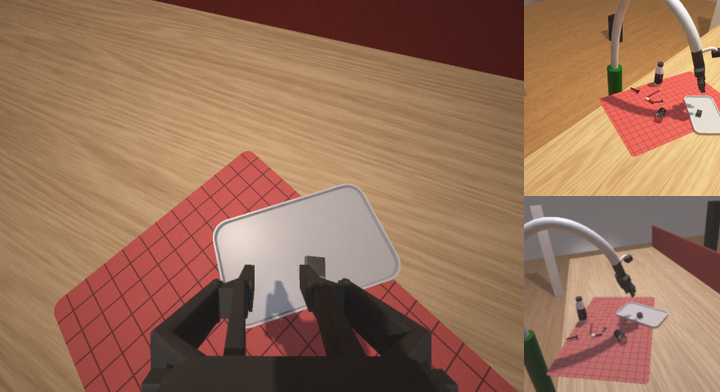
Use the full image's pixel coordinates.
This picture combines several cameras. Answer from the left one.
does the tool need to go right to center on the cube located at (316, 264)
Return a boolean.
True
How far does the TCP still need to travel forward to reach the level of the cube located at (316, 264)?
3.3 in
